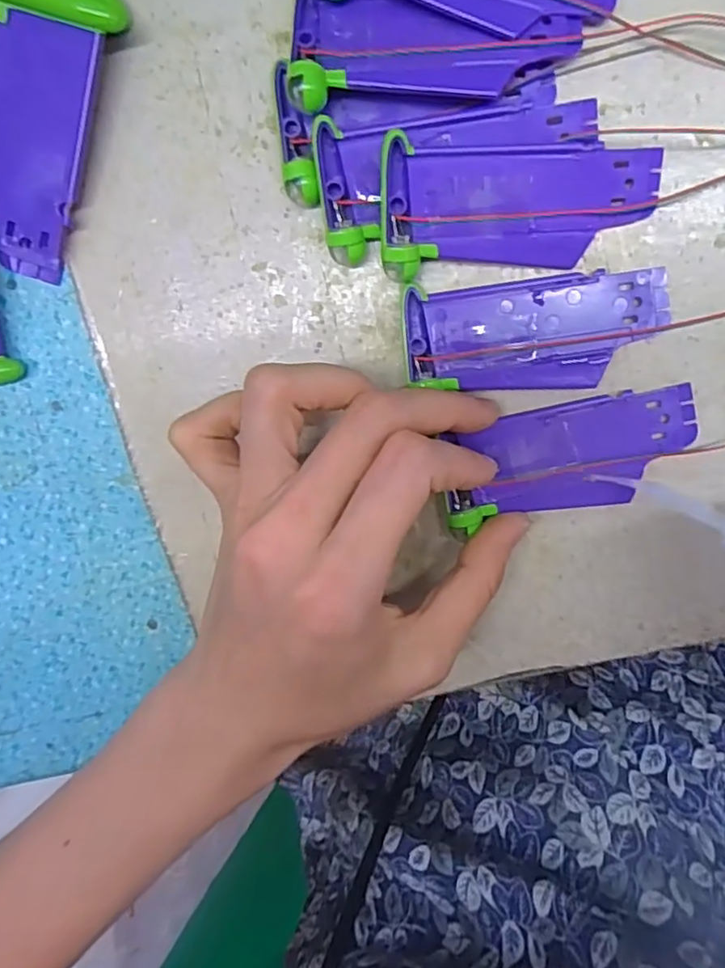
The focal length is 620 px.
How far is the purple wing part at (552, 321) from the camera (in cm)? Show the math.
Edges: (405, 337), (669, 323)
True span ≈ 9.1 cm
Span in pixels = √((669 - 405)² + (337 - 323)²) = 264 px
Distance from the camera = focal length × true span / span in pixels = 620 × 9.1 / 264 = 21.4 cm
